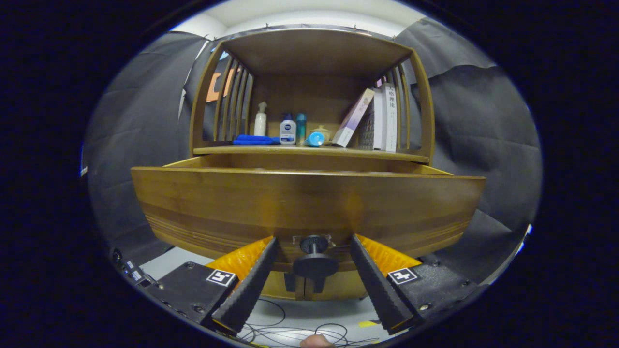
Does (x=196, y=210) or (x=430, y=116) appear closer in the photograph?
(x=196, y=210)

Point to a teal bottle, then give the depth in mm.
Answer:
(302, 126), 571 mm

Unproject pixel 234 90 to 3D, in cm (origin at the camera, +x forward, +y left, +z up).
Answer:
(40.1, 27.2, 34.1)

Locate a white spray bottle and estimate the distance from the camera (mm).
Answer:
(260, 119), 531 mm

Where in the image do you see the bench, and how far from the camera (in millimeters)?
(309, 151), 273 millimeters

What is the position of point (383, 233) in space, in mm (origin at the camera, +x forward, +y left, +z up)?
(149, -77, -73)

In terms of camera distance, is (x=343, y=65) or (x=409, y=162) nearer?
(x=409, y=162)

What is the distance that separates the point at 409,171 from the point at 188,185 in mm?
413

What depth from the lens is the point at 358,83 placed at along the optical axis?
0.54m

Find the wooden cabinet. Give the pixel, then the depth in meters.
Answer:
(309, 96), 0.559 meters

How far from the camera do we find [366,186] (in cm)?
13.0

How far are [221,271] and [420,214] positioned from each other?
199 millimetres

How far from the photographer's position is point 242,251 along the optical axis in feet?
0.34

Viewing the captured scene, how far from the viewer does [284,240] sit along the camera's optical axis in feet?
0.48

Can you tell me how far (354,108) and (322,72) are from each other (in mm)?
260

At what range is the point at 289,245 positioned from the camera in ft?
0.49

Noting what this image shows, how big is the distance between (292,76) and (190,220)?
0.68 metres

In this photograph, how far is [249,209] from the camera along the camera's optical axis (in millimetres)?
134

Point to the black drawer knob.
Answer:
(315, 253)

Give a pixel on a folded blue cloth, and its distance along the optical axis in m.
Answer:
(256,139), 0.460 m

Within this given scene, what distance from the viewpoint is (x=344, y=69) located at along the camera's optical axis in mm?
462

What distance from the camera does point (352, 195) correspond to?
0.13 m

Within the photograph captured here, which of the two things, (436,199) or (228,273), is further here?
(436,199)
